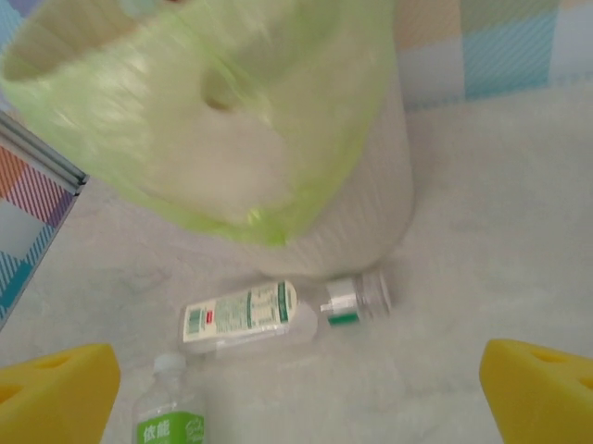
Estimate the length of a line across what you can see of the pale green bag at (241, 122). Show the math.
Real size: about 19.2 cm
Endpoints: (27, 122), (371, 122)
Size in pixels = 371 - 27 = 344 px
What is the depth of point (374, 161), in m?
0.27
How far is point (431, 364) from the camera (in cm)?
30.9
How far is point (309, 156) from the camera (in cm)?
21.3
